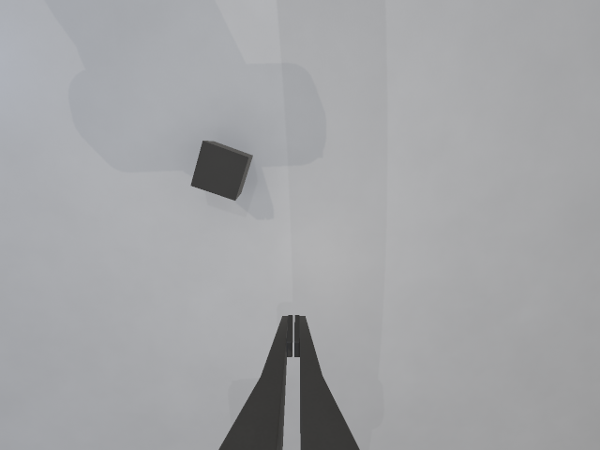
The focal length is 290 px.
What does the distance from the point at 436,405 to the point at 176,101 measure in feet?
1.106

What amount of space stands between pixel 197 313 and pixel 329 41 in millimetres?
218

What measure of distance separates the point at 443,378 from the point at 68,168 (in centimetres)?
34.6

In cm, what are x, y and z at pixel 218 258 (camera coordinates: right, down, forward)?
(-6.2, 2.5, 22.1)

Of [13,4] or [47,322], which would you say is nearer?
[13,4]

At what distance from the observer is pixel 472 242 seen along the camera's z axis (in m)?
0.230

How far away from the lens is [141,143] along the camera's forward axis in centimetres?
19.5

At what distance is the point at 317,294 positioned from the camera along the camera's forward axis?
0.234 m

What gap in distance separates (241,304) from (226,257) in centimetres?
4.1

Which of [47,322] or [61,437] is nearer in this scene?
[47,322]

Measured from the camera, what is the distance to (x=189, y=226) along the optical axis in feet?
0.697

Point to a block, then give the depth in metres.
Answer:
[221, 170], 0.176 metres

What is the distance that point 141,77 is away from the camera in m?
0.184

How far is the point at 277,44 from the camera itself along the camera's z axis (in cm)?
18.4

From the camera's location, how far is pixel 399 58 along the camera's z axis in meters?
0.191

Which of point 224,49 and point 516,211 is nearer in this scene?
point 224,49

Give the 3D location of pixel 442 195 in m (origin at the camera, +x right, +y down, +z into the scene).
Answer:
(0.107, -0.022, 0.218)

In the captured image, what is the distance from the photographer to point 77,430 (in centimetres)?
25.6
